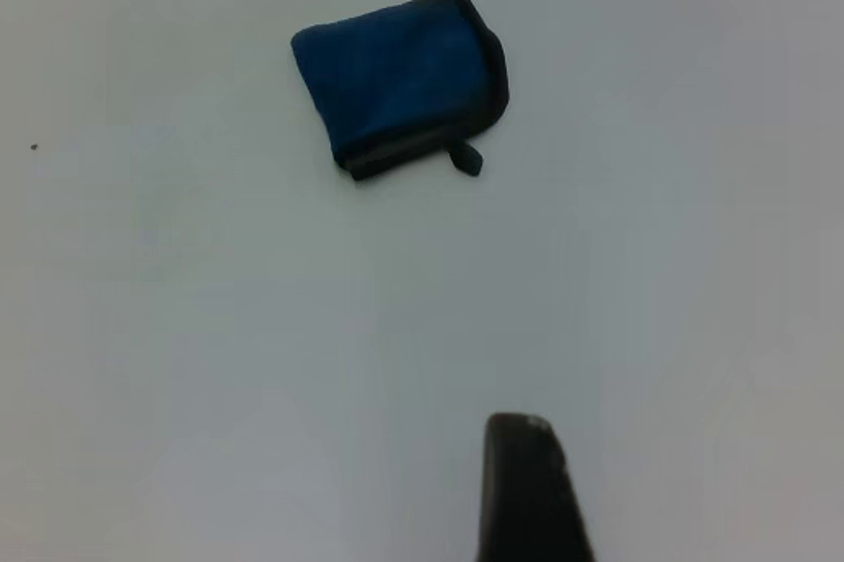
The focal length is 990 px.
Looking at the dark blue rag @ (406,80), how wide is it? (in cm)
11.2 cm, roughly.
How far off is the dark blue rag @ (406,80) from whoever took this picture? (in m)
Close to 0.572 m.
